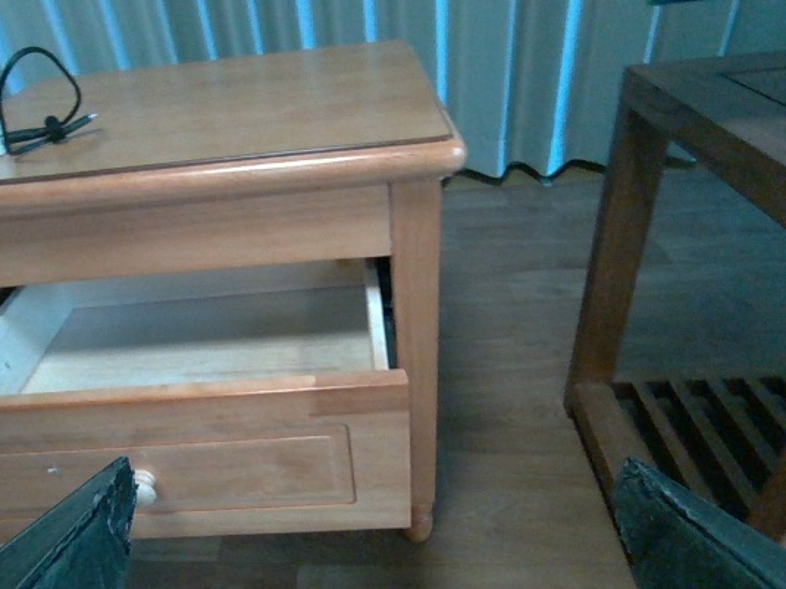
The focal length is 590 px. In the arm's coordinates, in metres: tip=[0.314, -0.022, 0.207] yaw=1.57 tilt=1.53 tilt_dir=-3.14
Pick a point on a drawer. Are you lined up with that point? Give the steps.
Drawer: pixel (226, 450)
Where the gripper would land if it went straight down: below the image
Error right in the image ≈ -0.091 m
Error up in the image ≈ 0.215 m
Image right, in the arm's axes = (cos(yaw), sin(yaw)) = (cos(1.57), sin(1.57)) = (0.001, 1.000)
Image up, in the arm's axes = (-sin(yaw), cos(yaw)) = (-1.000, 0.001)
Move = error right * image right + error up * image up = -0.091 * (0.001, 1.000) + 0.215 * (-1.000, 0.001) = (-0.215, -0.091) m
New position = tip + move = (0.314, -0.022) + (-0.215, -0.091) = (0.099, -0.113) m
Distance to move = sqrt((-0.215)^2 + (-0.091)^2) = 0.233 m
Lined up (within 0.02 m)? 0.233 >= 0.02, so no
